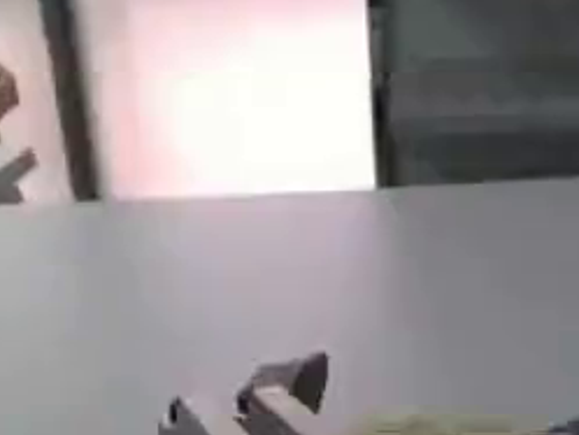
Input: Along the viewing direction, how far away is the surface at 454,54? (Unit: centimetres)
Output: Approximately 146.9 cm.
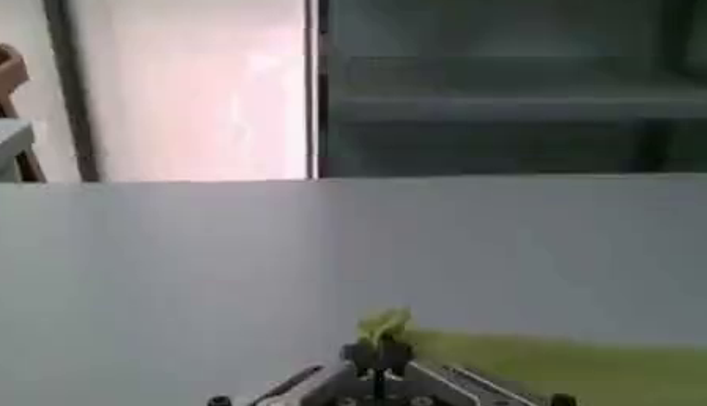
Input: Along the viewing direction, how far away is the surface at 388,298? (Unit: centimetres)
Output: Approximately 30.7 cm.
